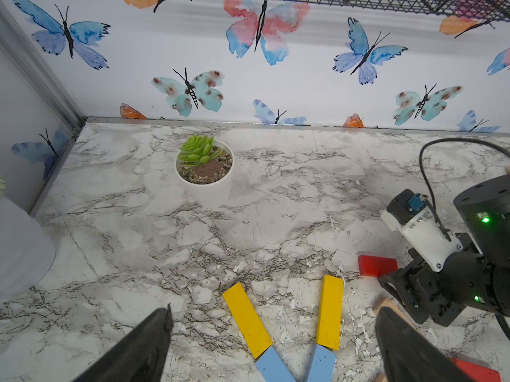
how far the succulent pot at (212, 194) from gripper fingers
Measure in inches. 10.8
The yellow bar at (252, 328) — how much sideways and how much up or down to line up, in inches? Use signs: + is right and up. (-0.9, -7.9)
Determine whether the red bar at (375, 265) is positioned to the right of the gripper in the frame. yes
How far forward must the end effector still travel before its fingertips draw level with the yellow bar at (252, 328), in inches? 4.9
how far do the fingers have to go forward to get to the red bar at (375, 265)
Measure in inches. 8.2
